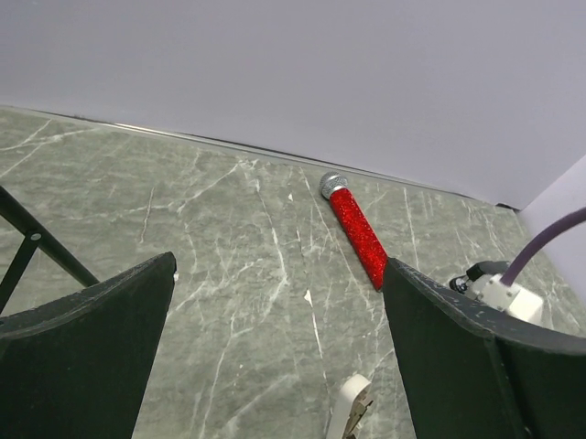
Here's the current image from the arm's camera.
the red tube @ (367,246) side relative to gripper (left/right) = right
